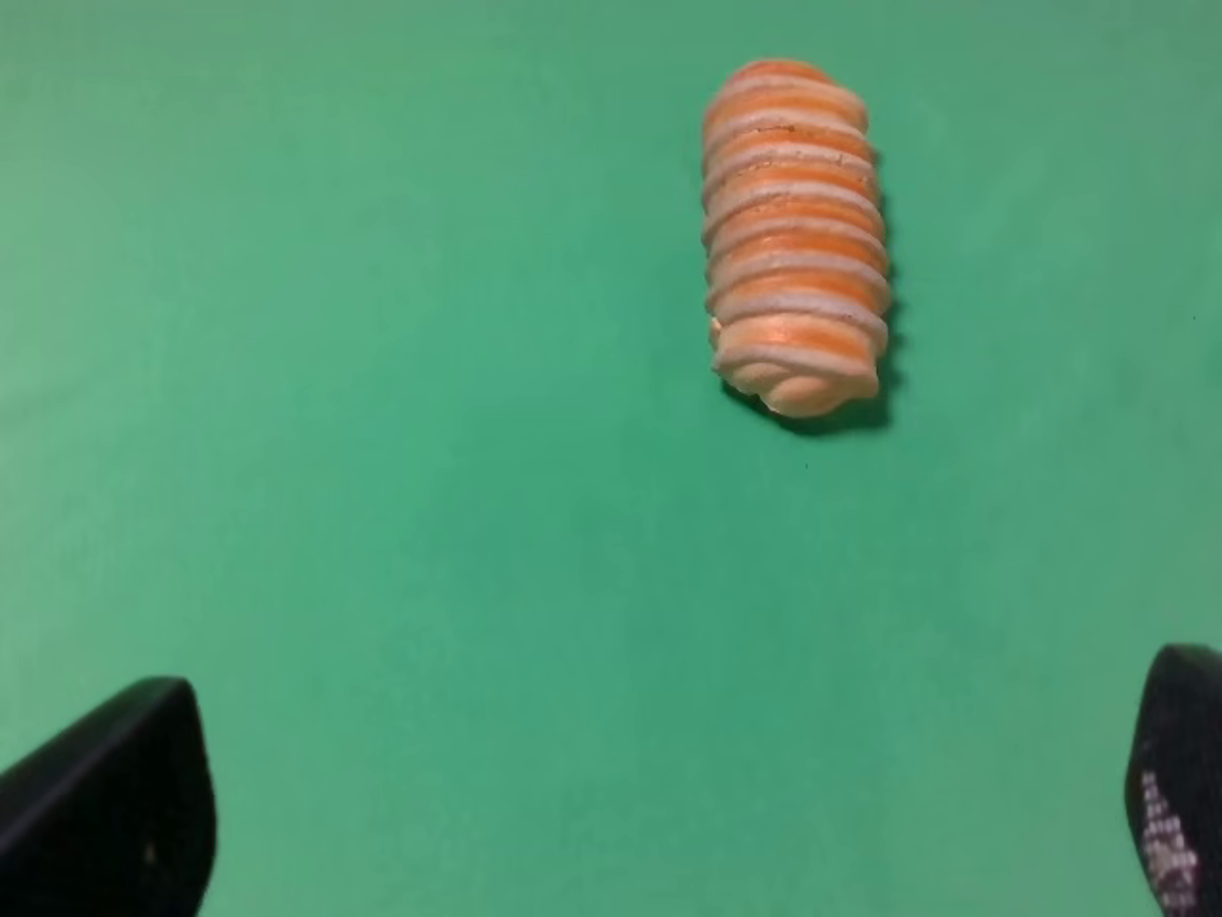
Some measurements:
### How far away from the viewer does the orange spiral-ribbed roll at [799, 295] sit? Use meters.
approximately 0.382 m

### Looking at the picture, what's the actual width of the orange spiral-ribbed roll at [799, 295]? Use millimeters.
approximately 62 mm

